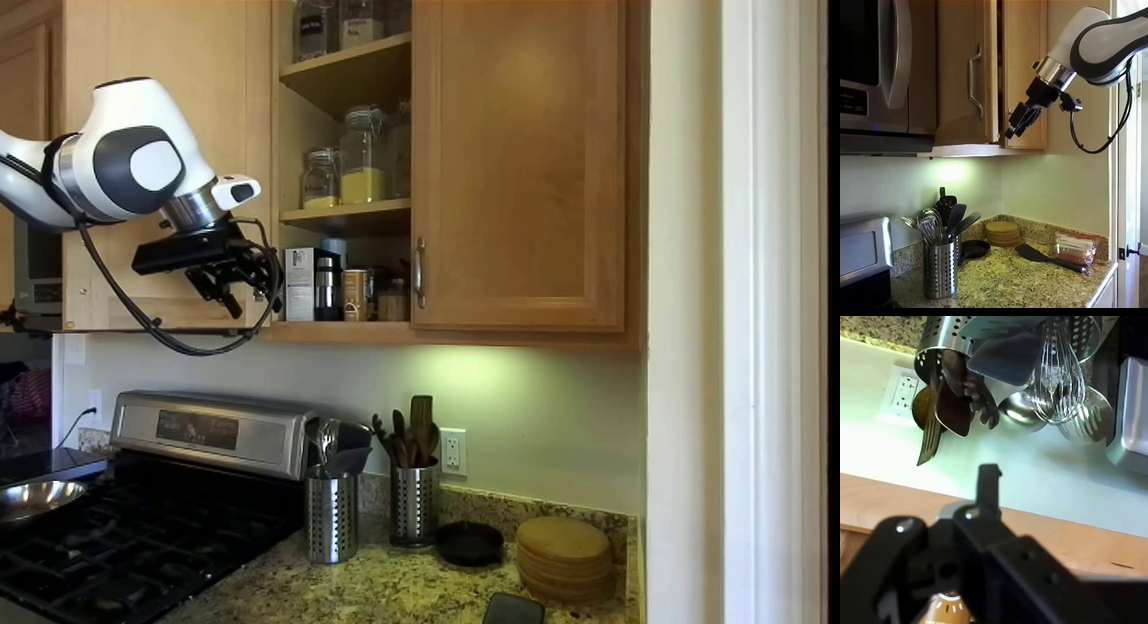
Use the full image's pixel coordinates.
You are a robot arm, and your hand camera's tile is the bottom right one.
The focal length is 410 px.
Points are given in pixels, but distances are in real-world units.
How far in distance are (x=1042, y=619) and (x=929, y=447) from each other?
1.914 feet

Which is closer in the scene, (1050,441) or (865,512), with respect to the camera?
(865,512)

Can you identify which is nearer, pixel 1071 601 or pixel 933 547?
pixel 1071 601

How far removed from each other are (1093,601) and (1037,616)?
11 mm

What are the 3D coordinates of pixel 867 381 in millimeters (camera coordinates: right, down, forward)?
(-229, -162, 753)

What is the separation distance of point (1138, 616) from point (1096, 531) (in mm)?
294

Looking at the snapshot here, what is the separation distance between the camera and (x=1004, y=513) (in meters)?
0.36

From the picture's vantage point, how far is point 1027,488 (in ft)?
2.38

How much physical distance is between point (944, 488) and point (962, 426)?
0.13 meters

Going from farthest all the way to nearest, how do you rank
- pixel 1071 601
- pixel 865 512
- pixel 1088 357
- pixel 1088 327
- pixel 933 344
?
pixel 933 344
pixel 1088 357
pixel 1088 327
pixel 865 512
pixel 1071 601

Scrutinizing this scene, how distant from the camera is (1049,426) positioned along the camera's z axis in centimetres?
78.4

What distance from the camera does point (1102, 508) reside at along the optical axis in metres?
0.74

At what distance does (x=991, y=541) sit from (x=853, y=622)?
3.7 cm

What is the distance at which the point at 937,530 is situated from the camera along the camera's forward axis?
123mm

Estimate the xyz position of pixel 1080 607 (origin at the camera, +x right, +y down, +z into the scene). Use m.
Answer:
(0.016, 0.025, 0.077)

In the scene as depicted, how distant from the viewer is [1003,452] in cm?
74.6

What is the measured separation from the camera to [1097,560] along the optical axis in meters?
0.36

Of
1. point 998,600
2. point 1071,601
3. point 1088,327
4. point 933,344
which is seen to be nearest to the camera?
point 1071,601

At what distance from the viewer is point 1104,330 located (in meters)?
0.78

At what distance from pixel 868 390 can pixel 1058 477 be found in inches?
14.81

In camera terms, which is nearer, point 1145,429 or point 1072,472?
point 1145,429

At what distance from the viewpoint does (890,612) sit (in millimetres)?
90

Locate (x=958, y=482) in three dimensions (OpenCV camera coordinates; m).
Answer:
(-0.060, 0.021, 0.707)
